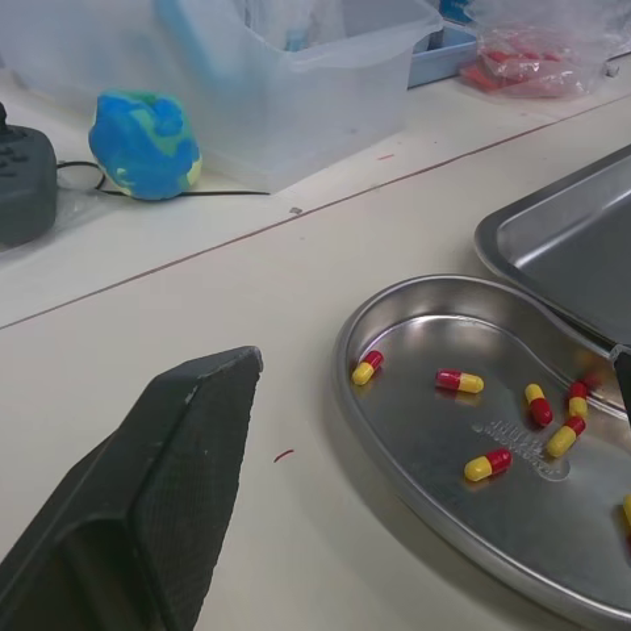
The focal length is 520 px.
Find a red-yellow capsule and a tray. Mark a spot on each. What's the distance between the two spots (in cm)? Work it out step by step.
Red-yellow capsule: at (539, 408), depth ≈ 21.5 cm
Tray: at (542, 526), depth ≈ 17.9 cm
Gap across the image ≈ 3.6 cm
Depth gap = 21.5 − 17.9 = 3.6 cm
Total distance = √(gap across the image² + depth gap²) = √(3.6² + 3.6²) = 5.1 cm
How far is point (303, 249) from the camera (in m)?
0.295
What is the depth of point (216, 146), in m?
0.345
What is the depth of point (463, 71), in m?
0.553
